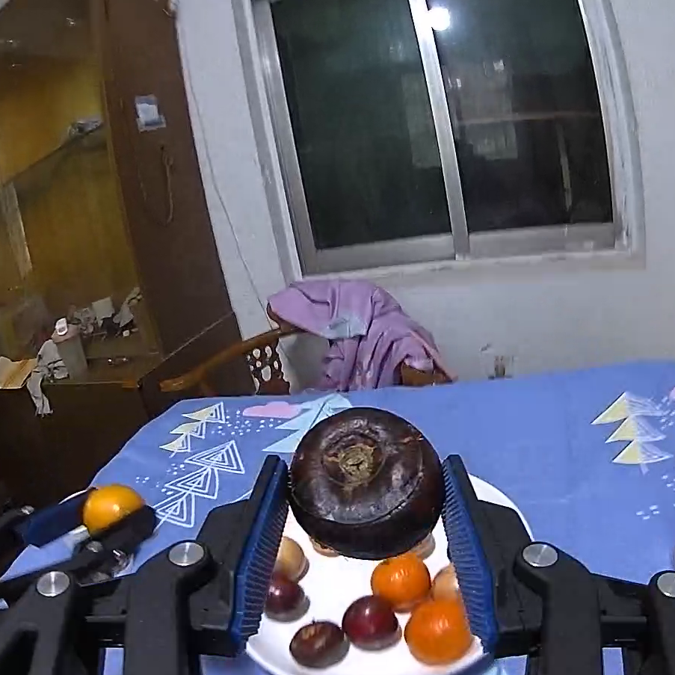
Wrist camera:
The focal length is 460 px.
Prompt: Reading the image line by line, starting at the top like a page of text, which of the dark brown round fruit at (364, 490) or the dark wrinkled fruit at (318, 646) comes earlier?
Response: the dark brown round fruit

Prompt: Which would a tape measure from the camera show a bigger reading for, the dark brown round fruit at (364, 490) or the dark wrinkled fruit at (318, 646)?
Response: the dark wrinkled fruit

